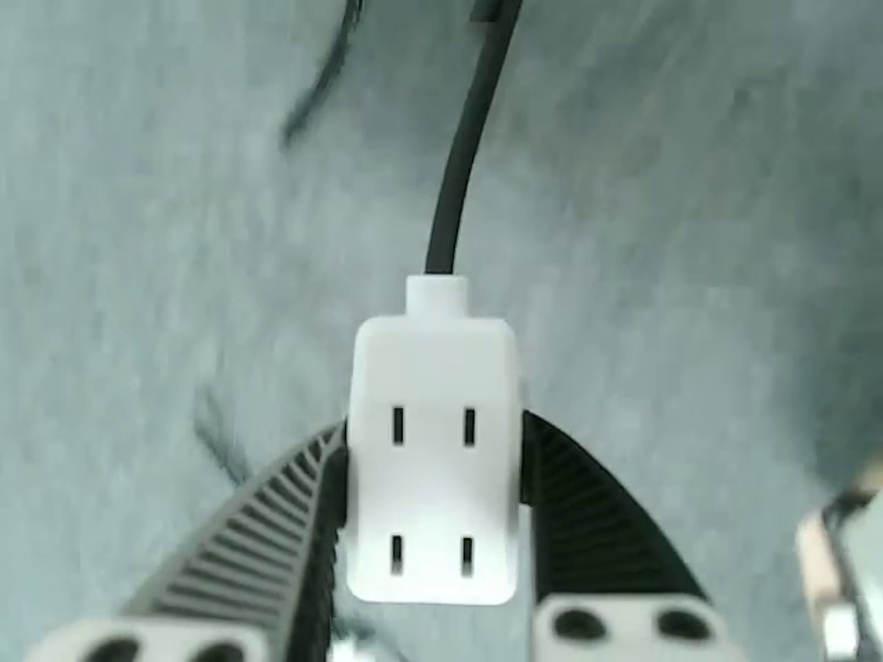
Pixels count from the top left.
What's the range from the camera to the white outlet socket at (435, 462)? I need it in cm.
12 centimetres from the camera.

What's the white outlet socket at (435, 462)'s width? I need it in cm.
About 3 centimetres.

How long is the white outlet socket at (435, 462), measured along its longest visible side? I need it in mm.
About 62 millimetres.

